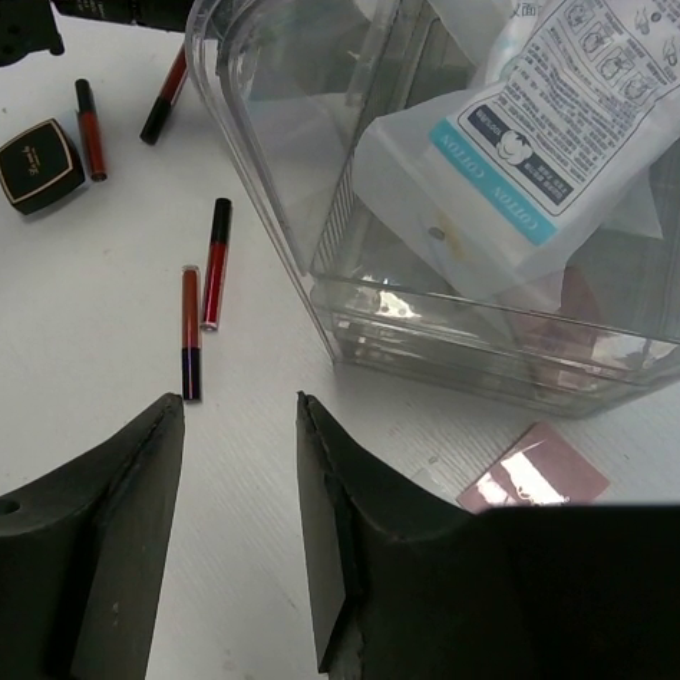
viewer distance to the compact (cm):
46.1
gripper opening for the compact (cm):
7.0
